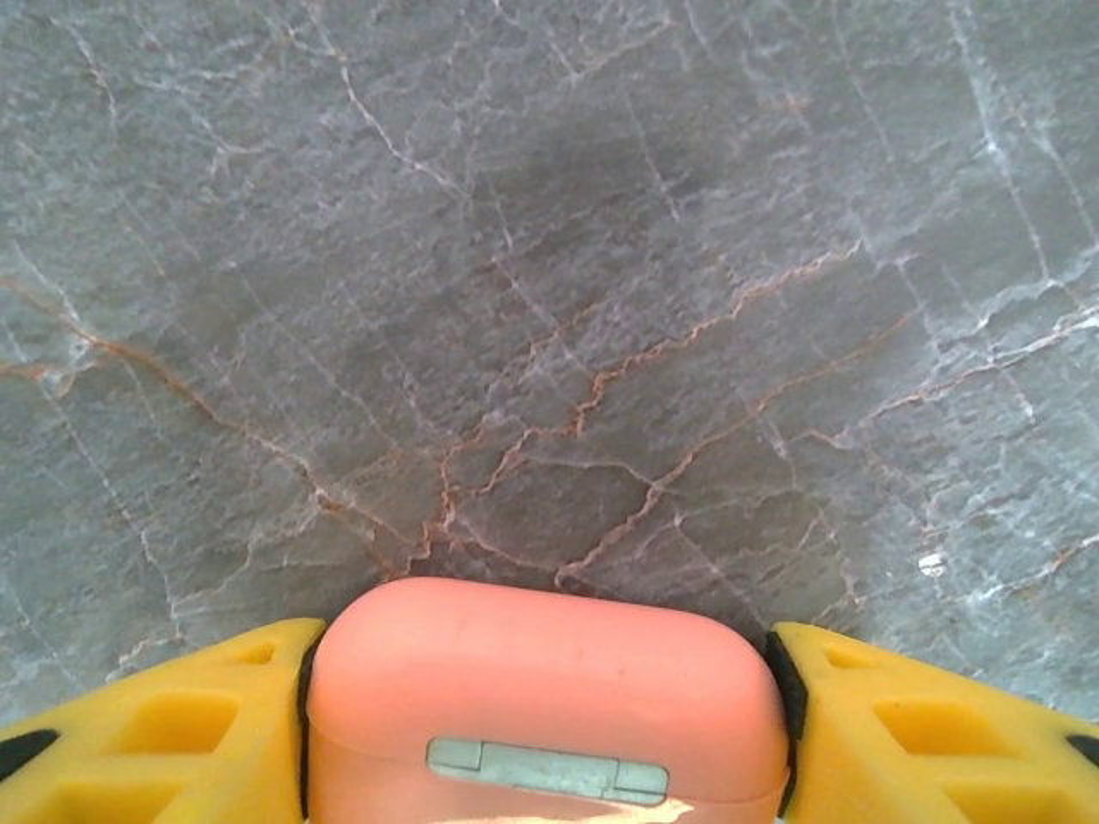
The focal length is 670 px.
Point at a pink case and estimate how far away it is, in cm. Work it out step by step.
Pixel: (524, 673)
Endpoints: (308, 701), (778, 701)
Size in pixels = 778 − 308 = 470 px
Actual size ≈ 5.5 cm
Distance from the camera = focal length × actual size / size in pixels = 670 × 5.5 / 470 = 7.8 cm
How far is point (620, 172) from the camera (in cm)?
8.0
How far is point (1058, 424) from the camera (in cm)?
8.6
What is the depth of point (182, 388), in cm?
8.8
